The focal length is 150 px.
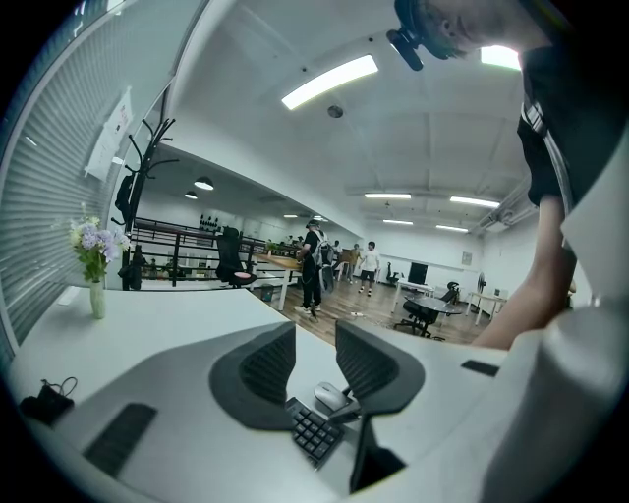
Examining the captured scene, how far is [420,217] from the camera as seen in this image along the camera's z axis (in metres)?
5.22

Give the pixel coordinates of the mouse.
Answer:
[333, 396]

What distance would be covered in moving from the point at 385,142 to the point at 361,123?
770 mm

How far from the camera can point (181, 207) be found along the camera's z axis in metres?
4.67

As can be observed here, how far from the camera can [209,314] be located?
1.709 feet

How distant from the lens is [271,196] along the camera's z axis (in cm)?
551.6

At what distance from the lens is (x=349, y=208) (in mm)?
5634

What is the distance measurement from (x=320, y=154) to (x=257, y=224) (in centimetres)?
368.1

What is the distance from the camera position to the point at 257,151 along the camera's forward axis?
7.832ft

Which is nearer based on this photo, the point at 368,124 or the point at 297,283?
the point at 368,124

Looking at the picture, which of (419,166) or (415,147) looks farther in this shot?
(419,166)

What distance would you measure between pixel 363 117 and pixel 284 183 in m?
2.11

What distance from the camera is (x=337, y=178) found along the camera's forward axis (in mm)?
4653

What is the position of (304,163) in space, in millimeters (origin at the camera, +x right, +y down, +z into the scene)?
(-272, -2180, 3366)

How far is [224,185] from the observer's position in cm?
516.5

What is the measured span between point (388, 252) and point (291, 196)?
4.52 meters

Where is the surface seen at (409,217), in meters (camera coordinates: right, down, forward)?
(3.884, -1.359, 5.397)

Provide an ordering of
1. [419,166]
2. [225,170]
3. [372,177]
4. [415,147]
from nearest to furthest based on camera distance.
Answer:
1. [225,170]
2. [415,147]
3. [419,166]
4. [372,177]
